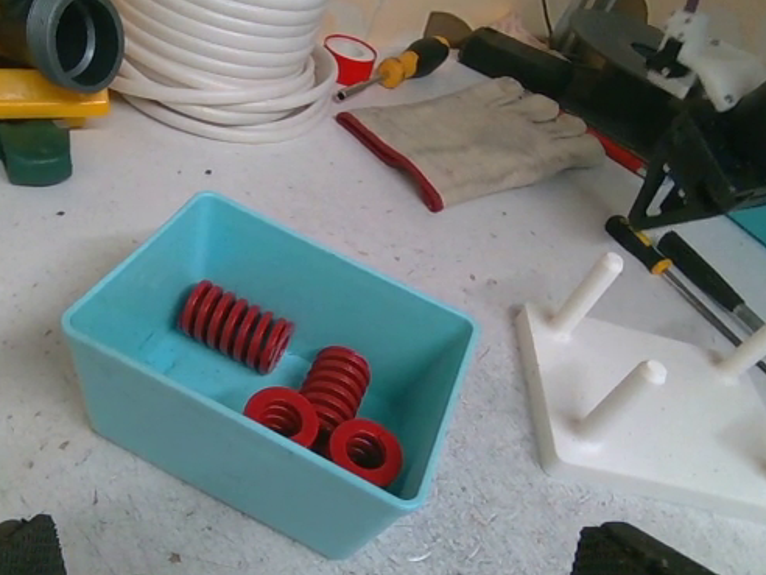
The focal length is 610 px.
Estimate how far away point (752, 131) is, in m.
0.369
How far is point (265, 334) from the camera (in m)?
0.297
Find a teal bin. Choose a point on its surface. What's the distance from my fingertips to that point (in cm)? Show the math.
Where the fingertips would meet: pixel (324, 557), depth: about 9.5 cm
Teal bin: pixel (186, 415), depth: about 22.0 cm
Ahead = object depth - fingertip depth = 22.0 - 9.5 = 12.5 cm
Right of the fingertips: about -4.9 cm
Down from the fingertips: about -0.8 cm
Total distance = sqrt(ahead^2 + right^2 + down^2) = sqrt(12.5^2 + (-4.9)^2 + (-0.8)^2) = 13.4 cm
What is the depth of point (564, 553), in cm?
29.1
